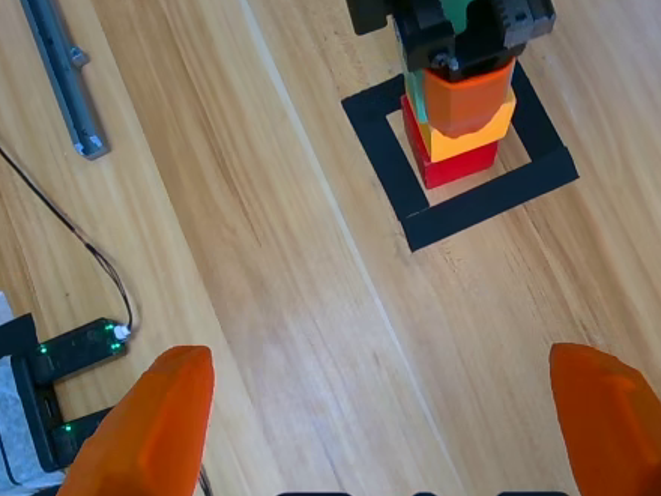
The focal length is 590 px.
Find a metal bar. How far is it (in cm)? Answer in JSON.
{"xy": [63, 57], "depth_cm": 36.1}
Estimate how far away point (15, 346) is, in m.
0.36
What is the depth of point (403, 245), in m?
0.34
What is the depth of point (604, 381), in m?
0.12
